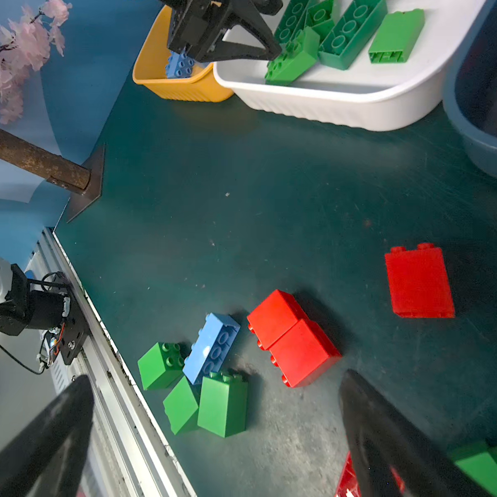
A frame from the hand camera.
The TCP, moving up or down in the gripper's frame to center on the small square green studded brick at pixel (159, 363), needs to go 173 mm down.
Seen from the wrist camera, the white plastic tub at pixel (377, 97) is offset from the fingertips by 124 mm right.
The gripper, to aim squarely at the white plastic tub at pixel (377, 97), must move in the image up.
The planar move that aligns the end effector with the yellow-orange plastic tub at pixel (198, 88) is 11 mm left and 75 mm up.
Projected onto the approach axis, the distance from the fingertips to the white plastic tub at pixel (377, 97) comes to 157 mm.
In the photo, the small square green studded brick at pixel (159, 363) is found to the left of the gripper.
